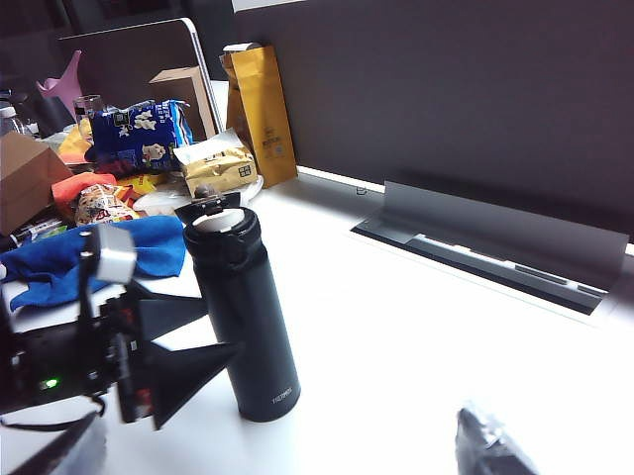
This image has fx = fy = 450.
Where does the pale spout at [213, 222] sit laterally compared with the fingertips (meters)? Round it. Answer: 0.08 meters to the left to line up with the pale spout at [213, 222].
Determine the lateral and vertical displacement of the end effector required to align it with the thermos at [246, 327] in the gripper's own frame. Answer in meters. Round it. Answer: The alignment correction needed for the thermos at [246, 327] in gripper coordinates is 0.06 meters to the left and 0.19 meters down.
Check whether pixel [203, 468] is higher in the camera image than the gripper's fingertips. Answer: No.
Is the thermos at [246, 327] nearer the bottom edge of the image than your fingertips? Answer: No.
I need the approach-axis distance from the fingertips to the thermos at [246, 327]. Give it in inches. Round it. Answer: The thermos at [246, 327]: 9 inches.
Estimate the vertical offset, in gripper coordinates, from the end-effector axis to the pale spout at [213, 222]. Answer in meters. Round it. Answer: The up/down move of the end effector in its own frame that lines it up with the pale spout at [213, 222] is 0.10 meters down.
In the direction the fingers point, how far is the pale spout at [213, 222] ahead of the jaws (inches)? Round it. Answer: Still 10 inches.
